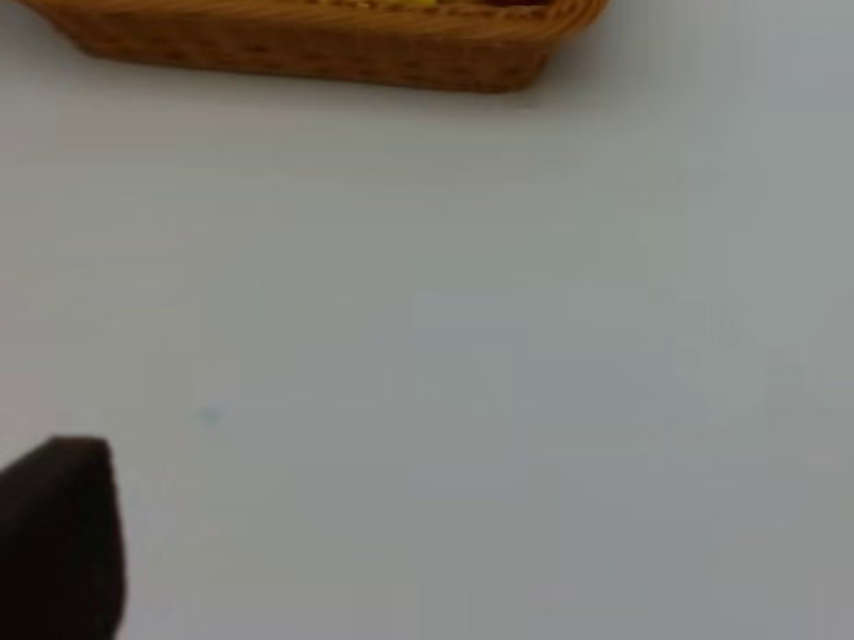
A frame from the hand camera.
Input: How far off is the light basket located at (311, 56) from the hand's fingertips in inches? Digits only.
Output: 17.3
